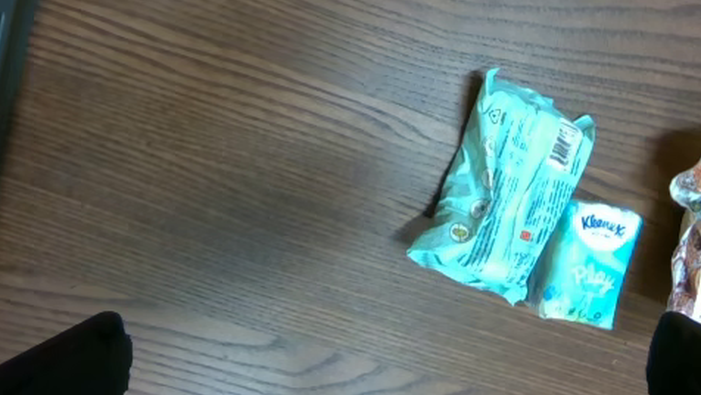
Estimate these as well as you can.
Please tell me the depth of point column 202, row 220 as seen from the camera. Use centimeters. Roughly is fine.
roughly 30 centimeters

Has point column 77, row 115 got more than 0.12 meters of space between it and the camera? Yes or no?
yes

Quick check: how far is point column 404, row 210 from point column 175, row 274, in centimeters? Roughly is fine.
roughly 15 centimeters

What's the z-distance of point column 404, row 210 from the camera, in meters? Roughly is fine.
roughly 0.30 meters

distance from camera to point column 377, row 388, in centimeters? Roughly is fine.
roughly 32 centimeters

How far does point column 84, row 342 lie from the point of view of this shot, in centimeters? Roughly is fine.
roughly 8 centimeters

